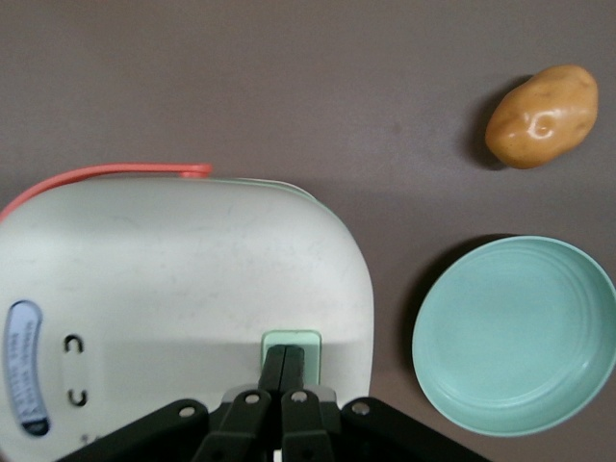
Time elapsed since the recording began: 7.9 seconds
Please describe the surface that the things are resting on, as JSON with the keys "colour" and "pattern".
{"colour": "grey-brown", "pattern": "plain"}
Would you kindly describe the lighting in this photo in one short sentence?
The lighting is somewhat dim, with soft shadows falling to the left of the objects.
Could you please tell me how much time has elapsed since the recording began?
7.9 seconds
Would you say the pale green plate at (515,332) is behind the orange-brown potato at (542,115), depth-wise, from the camera's view? (yes/no)
Yes
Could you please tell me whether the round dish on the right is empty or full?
It is empty
